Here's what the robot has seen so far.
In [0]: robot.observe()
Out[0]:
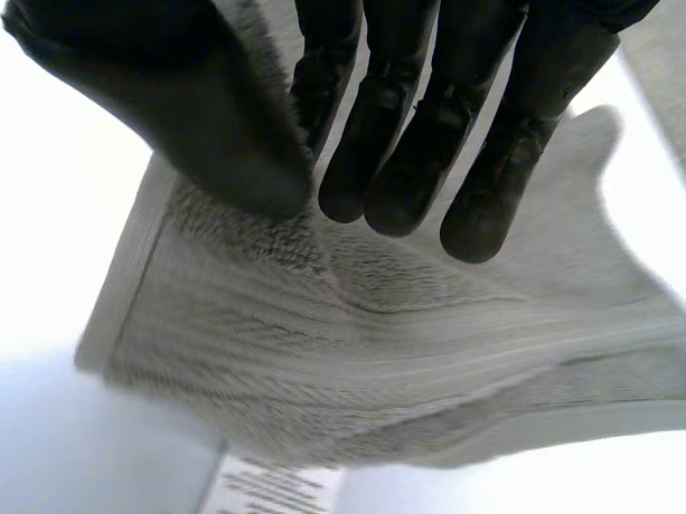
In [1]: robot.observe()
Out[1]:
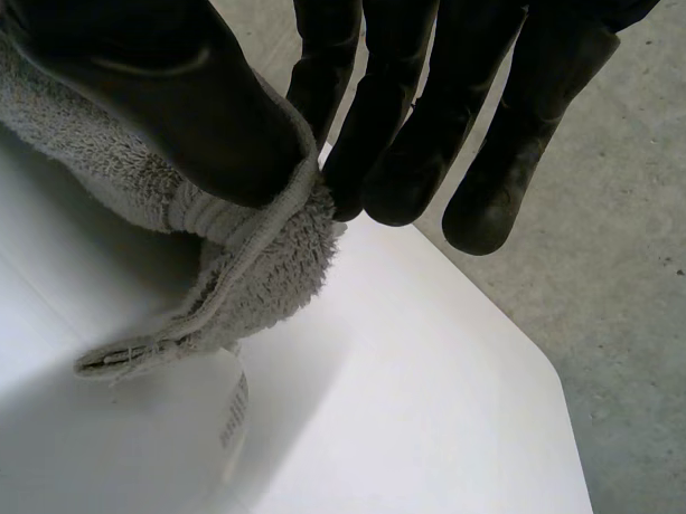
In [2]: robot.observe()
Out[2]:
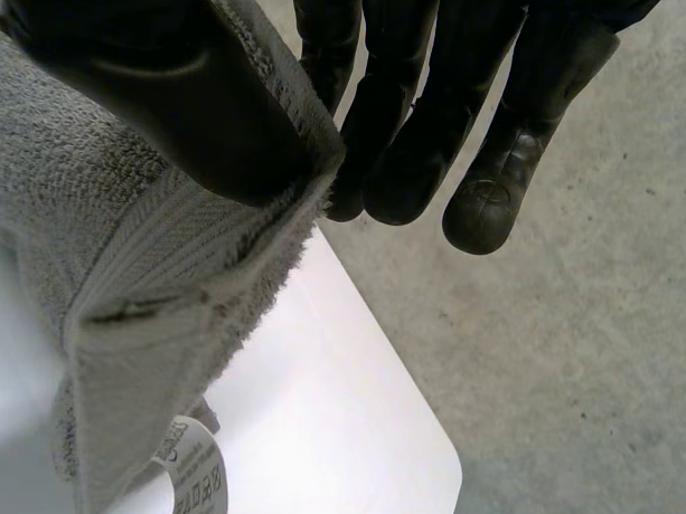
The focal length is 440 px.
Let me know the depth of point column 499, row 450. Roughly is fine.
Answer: 29 inches
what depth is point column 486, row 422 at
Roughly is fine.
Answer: 29 inches
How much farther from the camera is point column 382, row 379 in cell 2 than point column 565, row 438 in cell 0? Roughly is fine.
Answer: 15 inches
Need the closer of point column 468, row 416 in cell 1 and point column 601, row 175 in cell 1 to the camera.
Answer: Point column 468, row 416 in cell 1
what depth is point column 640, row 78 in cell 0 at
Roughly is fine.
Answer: 24 inches
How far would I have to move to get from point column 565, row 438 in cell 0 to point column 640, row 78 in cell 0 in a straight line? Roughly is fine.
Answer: 21 inches
